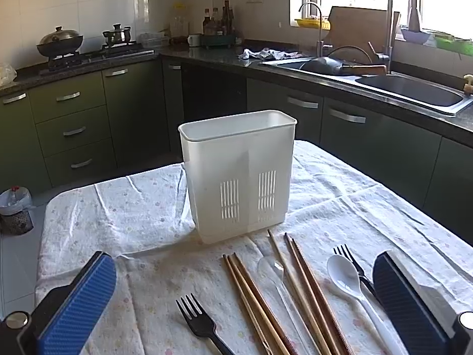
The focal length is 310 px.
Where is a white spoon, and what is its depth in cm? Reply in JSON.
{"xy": [343, 272], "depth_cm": 35.7}
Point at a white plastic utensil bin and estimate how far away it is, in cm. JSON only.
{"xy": [236, 158], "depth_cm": 37.0}
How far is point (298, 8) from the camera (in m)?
1.621
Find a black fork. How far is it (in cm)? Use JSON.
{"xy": [200, 322], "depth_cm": 30.1}
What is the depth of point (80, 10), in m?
1.824
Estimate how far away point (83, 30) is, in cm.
190.0
